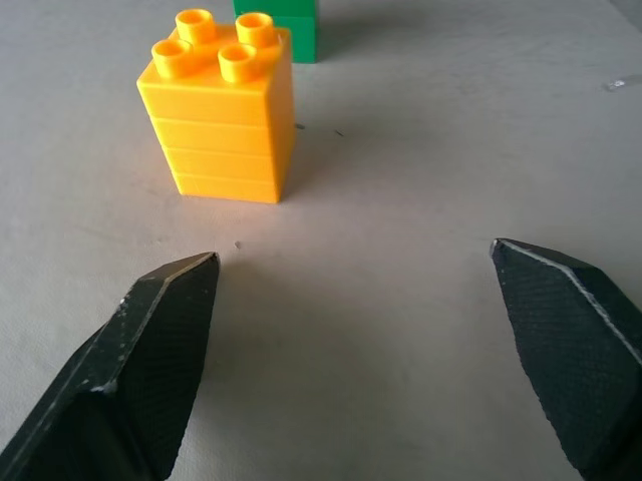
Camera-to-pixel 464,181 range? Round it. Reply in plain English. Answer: Around 12cm.
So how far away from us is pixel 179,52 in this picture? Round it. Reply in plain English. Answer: It's 10cm away.
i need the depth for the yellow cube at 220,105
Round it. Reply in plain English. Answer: 10cm.
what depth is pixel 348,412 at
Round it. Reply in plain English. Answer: I'd estimate 8cm.
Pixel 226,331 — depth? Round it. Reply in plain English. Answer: Looks like 10cm.
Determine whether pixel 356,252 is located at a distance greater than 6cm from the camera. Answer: yep
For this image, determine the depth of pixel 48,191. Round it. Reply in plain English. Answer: Its depth is about 12cm.
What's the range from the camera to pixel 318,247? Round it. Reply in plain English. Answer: 11cm, roughly.
